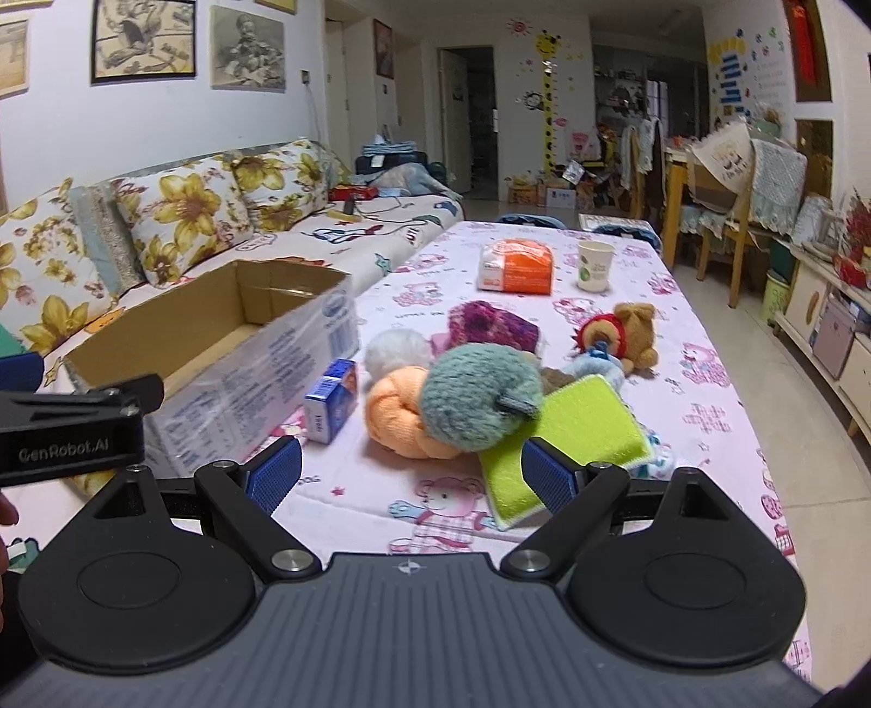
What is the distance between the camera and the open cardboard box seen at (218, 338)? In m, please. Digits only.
0.498

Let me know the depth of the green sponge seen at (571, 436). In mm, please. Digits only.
256

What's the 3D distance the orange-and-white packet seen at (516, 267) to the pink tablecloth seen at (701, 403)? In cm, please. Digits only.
35.4

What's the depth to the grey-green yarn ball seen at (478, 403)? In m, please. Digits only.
0.257

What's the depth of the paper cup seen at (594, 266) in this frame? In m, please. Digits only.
0.606

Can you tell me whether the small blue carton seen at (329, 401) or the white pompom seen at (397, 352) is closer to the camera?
small blue carton

